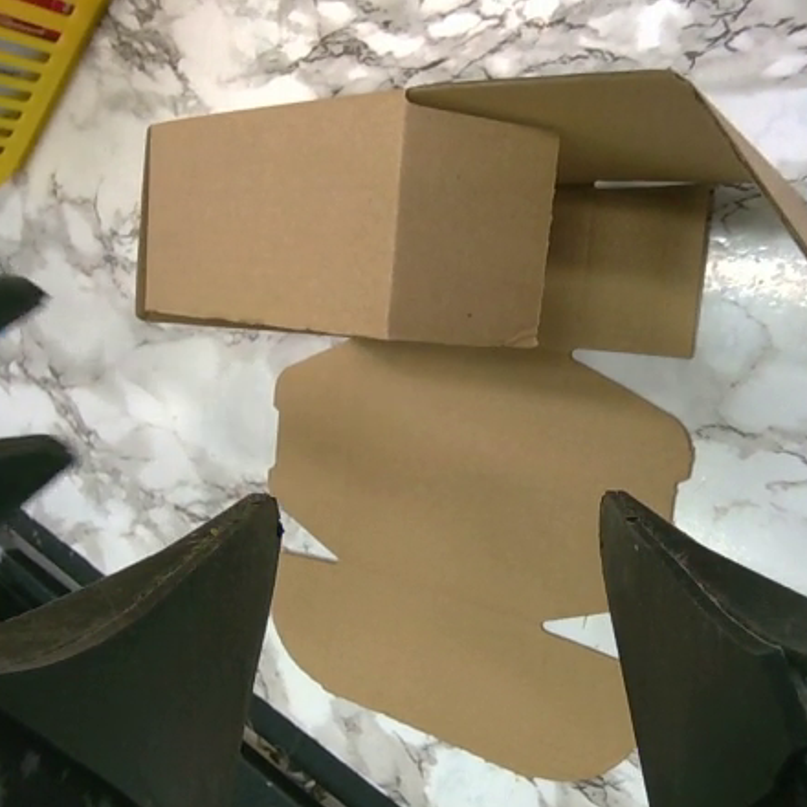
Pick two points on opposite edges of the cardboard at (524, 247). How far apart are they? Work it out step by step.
Real size: about 6.4 cm
Edge pixels: (520, 346), (533, 80)
Size in the image = sqrt((533 - 520)^2 + (346 - 80)^2) = 266 px
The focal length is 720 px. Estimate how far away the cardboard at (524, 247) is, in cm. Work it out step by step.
Depth = focal length * real size / size in the image = 720 * 6.4 / 266 = 17.3 cm
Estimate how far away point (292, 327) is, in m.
0.193
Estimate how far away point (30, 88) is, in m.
0.415
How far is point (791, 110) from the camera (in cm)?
21.6
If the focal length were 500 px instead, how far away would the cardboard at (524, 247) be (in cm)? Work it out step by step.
Depth = focal length * real size / size in the image = 500 * 6.4 / 266 = 12.0 cm
